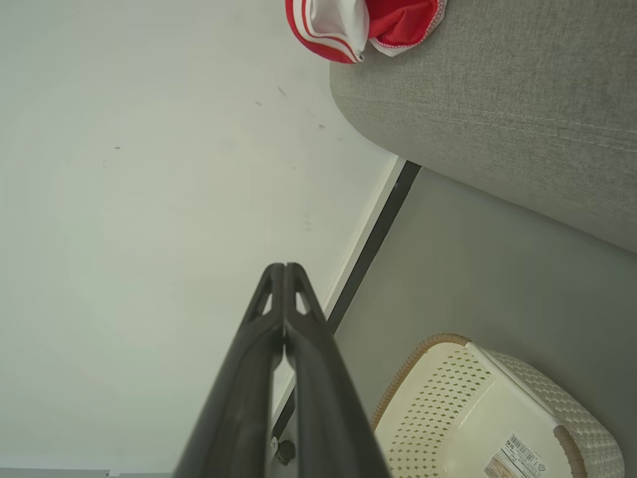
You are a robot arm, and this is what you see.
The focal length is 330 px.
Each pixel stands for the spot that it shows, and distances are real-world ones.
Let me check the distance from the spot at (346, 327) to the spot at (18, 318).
75.8 centimetres
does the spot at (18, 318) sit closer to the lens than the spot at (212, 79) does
no
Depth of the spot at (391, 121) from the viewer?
35.0 centimetres
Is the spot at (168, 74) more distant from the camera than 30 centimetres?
yes
